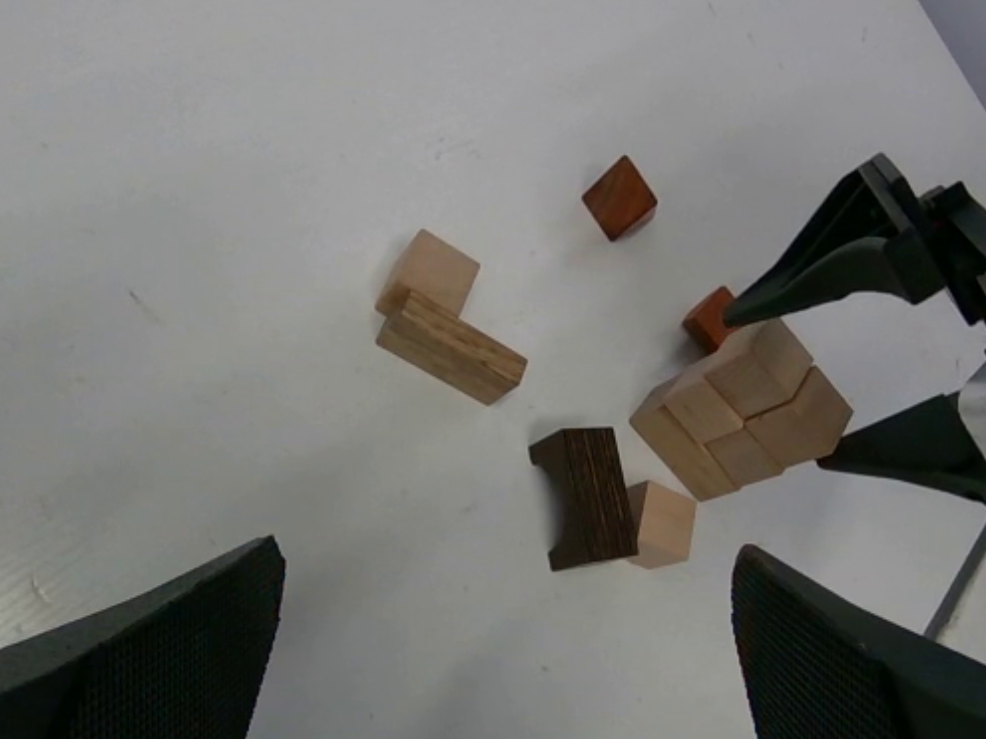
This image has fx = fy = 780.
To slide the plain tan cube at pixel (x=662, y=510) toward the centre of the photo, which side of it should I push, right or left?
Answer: right
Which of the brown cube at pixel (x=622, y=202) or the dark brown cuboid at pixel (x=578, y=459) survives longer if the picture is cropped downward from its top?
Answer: the dark brown cuboid
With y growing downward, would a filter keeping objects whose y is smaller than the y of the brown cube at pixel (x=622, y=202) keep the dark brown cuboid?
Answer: no
